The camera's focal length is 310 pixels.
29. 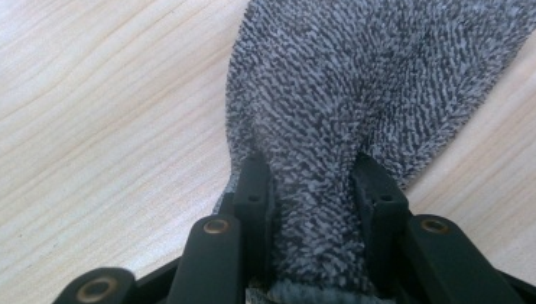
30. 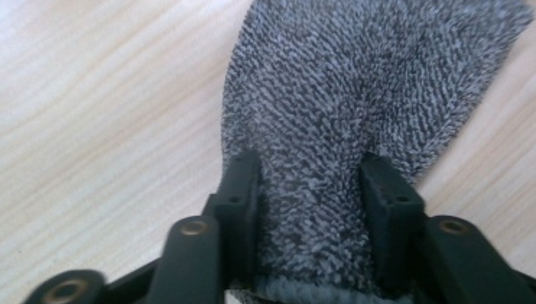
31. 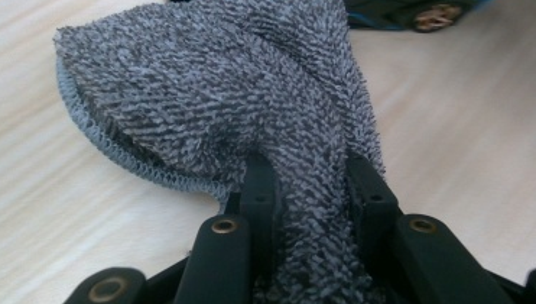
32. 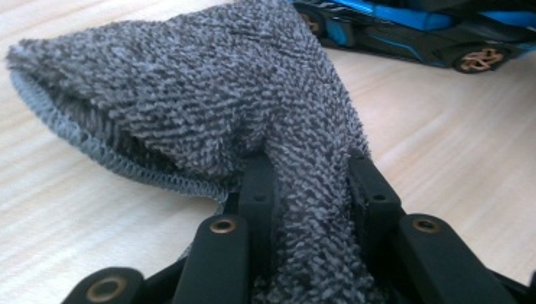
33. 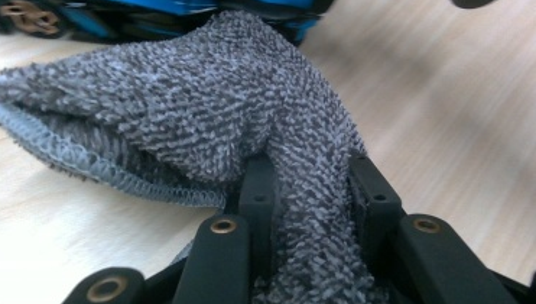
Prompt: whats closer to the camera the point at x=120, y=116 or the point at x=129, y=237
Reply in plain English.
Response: In the comparison between the point at x=120, y=116 and the point at x=129, y=237, the closer to the camera is the point at x=120, y=116.

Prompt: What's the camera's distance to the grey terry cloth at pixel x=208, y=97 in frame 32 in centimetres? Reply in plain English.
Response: Seen from the camera, the grey terry cloth at pixel x=208, y=97 in frame 32 lies at a depth of 8.1 cm.

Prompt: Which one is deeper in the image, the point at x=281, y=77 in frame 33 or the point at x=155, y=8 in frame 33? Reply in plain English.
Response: Of the point at x=155, y=8 in frame 33 and the point at x=281, y=77 in frame 33, the one sitting further away is the point at x=155, y=8 in frame 33.

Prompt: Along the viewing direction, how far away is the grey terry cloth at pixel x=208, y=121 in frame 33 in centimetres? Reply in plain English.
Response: The camera sees the grey terry cloth at pixel x=208, y=121 in frame 33 at a depth of 7.8 cm.

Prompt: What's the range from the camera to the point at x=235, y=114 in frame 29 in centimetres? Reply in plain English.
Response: The point at x=235, y=114 in frame 29 is at a depth of 10.7 cm.

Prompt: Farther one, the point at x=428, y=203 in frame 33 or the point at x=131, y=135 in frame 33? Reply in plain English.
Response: From the camera's viewpoint, the farther of the point at x=428, y=203 in frame 33 and the point at x=131, y=135 in frame 33 is the point at x=428, y=203 in frame 33.

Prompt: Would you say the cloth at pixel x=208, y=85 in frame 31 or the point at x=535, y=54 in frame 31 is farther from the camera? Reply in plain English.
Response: From the camera's viewpoint, the farther of the cloth at pixel x=208, y=85 in frame 31 and the point at x=535, y=54 in frame 31 is the point at x=535, y=54 in frame 31.

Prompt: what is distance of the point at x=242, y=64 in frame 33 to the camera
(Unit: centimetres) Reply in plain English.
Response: The image puts the point at x=242, y=64 in frame 33 at a depth of 8.8 cm.

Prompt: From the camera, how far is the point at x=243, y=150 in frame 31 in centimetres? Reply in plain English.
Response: The depth at the point at x=243, y=150 in frame 31 is 8.2 cm.

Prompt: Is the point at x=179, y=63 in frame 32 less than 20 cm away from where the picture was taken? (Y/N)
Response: Y

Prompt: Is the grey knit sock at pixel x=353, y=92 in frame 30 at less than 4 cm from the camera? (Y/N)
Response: N

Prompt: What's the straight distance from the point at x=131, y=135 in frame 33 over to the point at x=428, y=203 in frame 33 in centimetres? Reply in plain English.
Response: distance from the point at x=131, y=135 in frame 33 to the point at x=428, y=203 in frame 33 is roughly 12.9 cm

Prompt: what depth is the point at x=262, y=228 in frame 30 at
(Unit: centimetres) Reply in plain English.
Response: Looking through the camera, the point at x=262, y=228 in frame 30 is about 8.3 cm away.

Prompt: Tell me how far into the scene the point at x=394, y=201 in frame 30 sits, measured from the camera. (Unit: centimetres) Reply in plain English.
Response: The depth of the point at x=394, y=201 in frame 30 is 7.0 cm.

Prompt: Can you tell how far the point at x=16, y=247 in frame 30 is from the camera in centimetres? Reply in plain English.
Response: Seen from the camera, the point at x=16, y=247 in frame 30 lies at a depth of 13.8 cm.

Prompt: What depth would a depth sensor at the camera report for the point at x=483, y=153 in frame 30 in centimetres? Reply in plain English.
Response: The point at x=483, y=153 in frame 30 is at a depth of 12.1 cm.

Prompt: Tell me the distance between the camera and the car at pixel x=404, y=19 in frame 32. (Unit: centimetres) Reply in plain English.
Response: The estimated depth of the car at pixel x=404, y=19 in frame 32 from the camera is 13.3 cm.

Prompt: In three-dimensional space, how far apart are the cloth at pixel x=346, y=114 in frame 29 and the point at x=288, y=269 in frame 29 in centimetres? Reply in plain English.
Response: The actual distance between the cloth at pixel x=346, y=114 in frame 29 and the point at x=288, y=269 in frame 29 is close to 4.6 cm.

